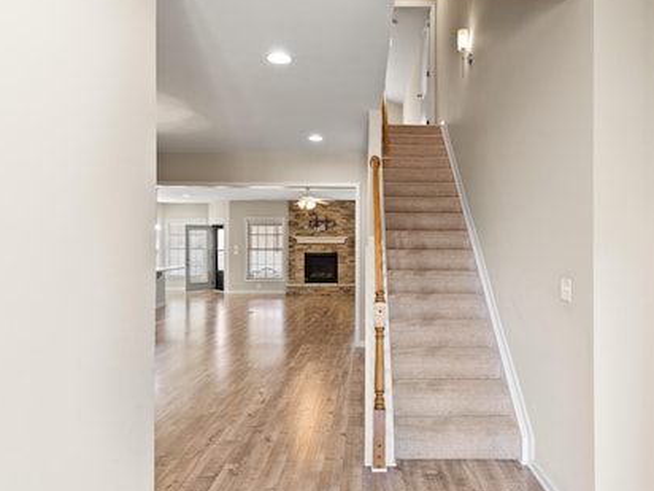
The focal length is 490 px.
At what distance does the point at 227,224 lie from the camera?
13.1m

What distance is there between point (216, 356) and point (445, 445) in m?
3.54

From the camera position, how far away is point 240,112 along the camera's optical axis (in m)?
4.80

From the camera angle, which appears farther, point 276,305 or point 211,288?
point 211,288

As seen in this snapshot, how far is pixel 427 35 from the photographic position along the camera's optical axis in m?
8.28

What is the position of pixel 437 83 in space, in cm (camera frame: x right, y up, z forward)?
(168, 243, 730)

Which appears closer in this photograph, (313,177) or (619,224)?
(619,224)

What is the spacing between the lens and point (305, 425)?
358cm

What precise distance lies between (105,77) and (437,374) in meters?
2.76

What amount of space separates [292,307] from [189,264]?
457 centimetres

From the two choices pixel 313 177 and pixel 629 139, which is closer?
pixel 629 139

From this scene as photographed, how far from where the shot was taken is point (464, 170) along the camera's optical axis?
16.8ft

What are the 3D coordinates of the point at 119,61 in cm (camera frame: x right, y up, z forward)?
(-64, 58, 162)

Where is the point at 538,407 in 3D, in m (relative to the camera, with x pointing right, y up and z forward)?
(1.25, -0.95, 2.77)

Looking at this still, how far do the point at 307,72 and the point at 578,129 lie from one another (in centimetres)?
207

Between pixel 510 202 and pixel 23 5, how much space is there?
114 inches

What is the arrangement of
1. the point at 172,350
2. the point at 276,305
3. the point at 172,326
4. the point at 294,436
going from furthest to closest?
the point at 276,305, the point at 172,326, the point at 172,350, the point at 294,436

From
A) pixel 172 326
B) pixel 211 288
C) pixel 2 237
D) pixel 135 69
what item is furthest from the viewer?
pixel 211 288

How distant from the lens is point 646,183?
1949 millimetres

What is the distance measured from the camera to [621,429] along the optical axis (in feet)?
6.60

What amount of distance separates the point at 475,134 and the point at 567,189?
91.4 inches

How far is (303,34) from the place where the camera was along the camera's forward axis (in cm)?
296

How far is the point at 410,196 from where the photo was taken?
5388 mm
